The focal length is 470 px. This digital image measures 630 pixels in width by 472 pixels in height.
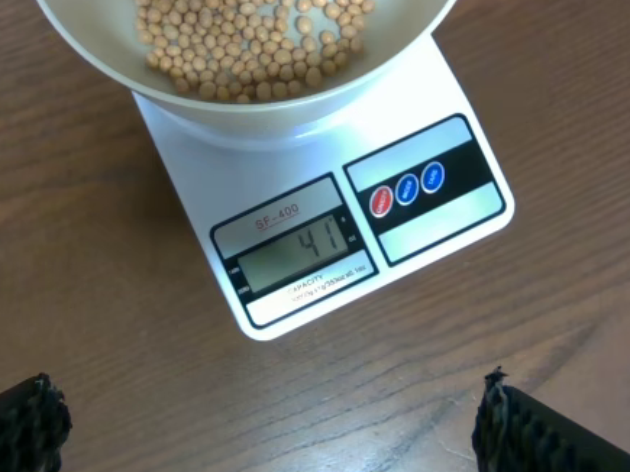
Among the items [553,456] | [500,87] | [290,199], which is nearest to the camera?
[553,456]

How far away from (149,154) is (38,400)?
18.5 cm

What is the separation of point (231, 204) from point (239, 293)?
0.043m

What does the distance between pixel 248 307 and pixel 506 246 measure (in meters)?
0.139

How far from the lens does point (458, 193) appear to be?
0.794 ft

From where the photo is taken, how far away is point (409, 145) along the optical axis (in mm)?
241

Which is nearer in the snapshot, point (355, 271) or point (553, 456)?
point (553, 456)

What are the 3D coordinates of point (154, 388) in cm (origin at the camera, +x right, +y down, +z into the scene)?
(-8.3, 7.9, 23.4)

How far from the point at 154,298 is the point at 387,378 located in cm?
12.8

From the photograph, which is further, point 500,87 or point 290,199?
point 500,87

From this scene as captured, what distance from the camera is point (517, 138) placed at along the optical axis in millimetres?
267

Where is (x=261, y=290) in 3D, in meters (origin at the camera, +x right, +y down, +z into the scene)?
(-0.027, 0.026, 0.228)

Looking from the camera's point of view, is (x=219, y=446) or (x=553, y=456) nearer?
(x=553, y=456)

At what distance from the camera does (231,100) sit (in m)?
0.214

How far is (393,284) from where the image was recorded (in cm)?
25.1

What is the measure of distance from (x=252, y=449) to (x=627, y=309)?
0.677ft

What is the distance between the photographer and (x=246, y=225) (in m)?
0.229

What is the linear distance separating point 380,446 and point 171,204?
0.165m

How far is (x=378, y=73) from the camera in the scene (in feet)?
0.518

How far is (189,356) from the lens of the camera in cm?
23.8

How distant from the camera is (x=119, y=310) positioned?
239 mm

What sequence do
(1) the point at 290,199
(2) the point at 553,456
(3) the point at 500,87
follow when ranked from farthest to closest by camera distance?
(3) the point at 500,87 > (1) the point at 290,199 > (2) the point at 553,456

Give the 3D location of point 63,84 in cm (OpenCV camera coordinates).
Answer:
(-14.3, -8.6, 25.5)
